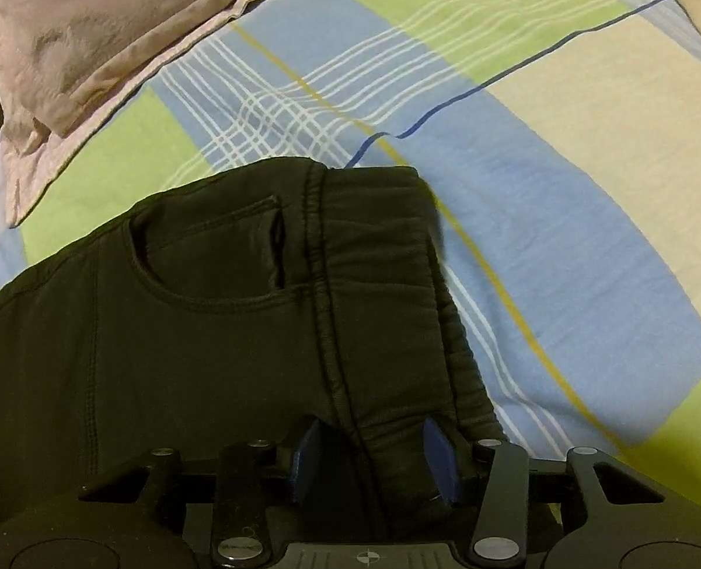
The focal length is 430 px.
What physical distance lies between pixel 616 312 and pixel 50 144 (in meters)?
0.397

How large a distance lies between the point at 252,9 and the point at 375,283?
0.261m

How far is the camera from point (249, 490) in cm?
7.3

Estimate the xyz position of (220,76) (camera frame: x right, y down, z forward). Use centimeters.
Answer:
(-8.6, -13.9, 25.6)

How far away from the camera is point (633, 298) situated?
149mm

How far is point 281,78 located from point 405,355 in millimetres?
190

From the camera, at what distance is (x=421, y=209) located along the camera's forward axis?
0.154 metres

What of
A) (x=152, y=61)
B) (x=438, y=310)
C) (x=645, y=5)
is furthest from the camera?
(x=152, y=61)

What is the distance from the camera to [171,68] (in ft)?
0.899

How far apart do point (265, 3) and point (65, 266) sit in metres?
0.237

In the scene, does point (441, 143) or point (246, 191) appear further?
point (441, 143)

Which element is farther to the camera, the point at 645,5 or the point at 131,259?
the point at 645,5

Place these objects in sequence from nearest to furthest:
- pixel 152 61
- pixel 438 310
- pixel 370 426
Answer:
1. pixel 370 426
2. pixel 438 310
3. pixel 152 61

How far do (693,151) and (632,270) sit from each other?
0.087 m

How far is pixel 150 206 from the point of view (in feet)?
0.569

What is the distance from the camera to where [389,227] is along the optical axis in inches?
5.97

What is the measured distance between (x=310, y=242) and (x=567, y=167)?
122 millimetres

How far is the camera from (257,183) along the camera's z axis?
6.54 inches

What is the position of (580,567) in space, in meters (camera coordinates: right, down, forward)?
(0.033, 0.040, 0.046)

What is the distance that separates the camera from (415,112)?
207 mm

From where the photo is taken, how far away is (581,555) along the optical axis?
48 mm

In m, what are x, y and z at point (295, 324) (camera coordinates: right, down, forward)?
(-0.019, 0.013, 0.147)

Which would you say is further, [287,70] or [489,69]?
[287,70]
